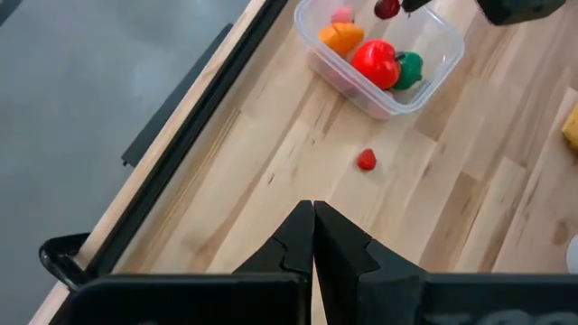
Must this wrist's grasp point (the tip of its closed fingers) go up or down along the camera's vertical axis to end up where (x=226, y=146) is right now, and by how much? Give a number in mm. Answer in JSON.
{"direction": "up", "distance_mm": 42}

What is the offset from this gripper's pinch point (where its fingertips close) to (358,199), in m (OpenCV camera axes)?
(0.074, 0.025, 0.257)

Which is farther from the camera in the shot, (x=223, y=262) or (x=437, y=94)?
(x=437, y=94)

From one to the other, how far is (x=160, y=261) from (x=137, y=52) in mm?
1308

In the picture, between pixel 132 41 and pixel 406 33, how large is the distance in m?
1.360

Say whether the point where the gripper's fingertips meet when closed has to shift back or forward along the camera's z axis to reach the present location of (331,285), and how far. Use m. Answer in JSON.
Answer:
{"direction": "back", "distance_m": 0.032}

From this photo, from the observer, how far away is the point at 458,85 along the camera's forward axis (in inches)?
15.87

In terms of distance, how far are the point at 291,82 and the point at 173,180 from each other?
19.4 centimetres

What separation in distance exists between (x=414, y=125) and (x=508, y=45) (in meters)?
0.195

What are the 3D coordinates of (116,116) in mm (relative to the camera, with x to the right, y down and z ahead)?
(-768, -212, 1283)

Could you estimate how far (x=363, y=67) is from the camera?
1.133 ft

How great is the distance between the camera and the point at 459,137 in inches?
15.37

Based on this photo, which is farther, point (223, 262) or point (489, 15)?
point (223, 262)

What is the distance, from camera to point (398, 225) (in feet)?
1.198

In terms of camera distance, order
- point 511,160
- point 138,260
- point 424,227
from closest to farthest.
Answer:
point 138,260 → point 424,227 → point 511,160

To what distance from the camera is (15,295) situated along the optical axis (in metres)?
1.146

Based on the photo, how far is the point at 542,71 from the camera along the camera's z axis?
41.6 cm

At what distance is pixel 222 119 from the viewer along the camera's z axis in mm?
372

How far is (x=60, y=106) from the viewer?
127.5 centimetres

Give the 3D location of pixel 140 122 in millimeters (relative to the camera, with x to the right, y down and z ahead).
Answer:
(-664, -188, 1284)

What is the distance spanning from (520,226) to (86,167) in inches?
57.35

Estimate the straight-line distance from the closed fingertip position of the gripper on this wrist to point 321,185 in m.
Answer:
0.258

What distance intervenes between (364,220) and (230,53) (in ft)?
0.897

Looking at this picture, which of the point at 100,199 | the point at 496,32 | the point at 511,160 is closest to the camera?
the point at 511,160

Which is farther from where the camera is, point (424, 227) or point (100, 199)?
point (100, 199)

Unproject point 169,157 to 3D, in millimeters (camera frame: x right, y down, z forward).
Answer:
(-148, -9, 356)

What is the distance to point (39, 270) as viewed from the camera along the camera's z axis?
3.819ft
